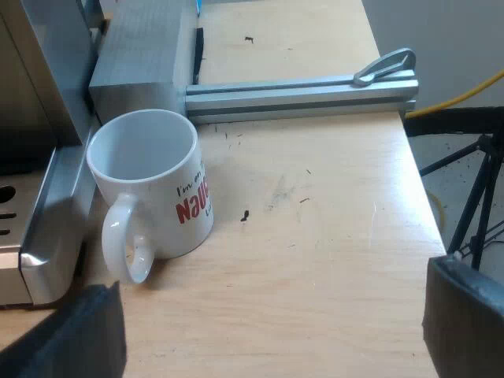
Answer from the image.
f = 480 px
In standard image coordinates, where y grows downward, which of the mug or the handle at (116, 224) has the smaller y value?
the mug
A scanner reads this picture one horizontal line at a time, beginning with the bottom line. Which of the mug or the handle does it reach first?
the handle
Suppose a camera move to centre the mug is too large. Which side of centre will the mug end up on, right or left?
right
